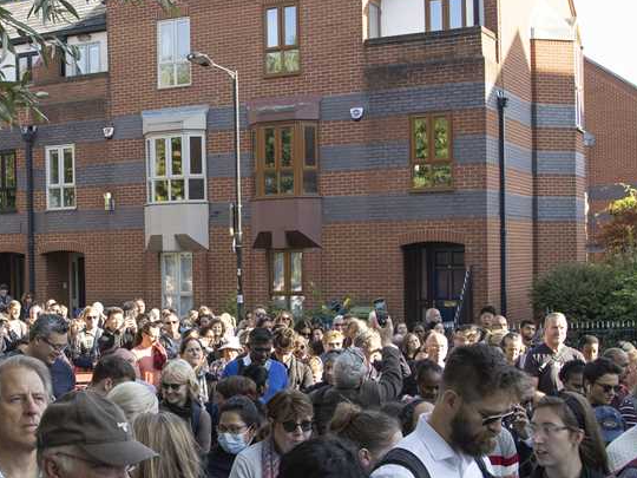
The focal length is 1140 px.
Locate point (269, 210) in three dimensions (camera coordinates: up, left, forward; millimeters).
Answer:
(741, 1304, 30232)

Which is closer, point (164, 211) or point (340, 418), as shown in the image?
point (340, 418)

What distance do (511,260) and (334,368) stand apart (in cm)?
1977

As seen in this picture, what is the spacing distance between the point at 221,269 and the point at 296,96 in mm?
5062

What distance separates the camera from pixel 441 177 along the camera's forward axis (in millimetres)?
29122

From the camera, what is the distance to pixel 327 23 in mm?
30209

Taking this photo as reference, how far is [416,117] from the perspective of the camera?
29327 mm

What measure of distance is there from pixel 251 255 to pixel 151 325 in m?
17.5

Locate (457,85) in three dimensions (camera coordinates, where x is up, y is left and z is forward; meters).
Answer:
(3.72, -3.33, 28.86)

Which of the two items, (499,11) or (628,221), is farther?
(628,221)

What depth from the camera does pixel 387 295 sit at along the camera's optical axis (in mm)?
29408

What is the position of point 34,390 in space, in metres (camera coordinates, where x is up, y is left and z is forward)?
(-0.59, 1.10, 4.33)

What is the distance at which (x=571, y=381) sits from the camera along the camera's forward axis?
1062cm

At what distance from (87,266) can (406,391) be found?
21.4 m

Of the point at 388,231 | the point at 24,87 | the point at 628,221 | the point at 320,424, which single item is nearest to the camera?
the point at 24,87

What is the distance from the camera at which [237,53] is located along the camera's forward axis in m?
31.1

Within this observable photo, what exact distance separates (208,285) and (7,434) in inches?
1069

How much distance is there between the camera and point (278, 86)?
30.6 metres

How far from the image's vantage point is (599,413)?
343 inches

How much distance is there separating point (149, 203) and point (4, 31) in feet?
86.6

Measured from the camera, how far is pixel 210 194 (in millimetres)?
31248

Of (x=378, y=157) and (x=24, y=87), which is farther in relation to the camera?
(x=378, y=157)

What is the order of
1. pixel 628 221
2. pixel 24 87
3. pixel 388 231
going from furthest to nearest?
1. pixel 628 221
2. pixel 388 231
3. pixel 24 87
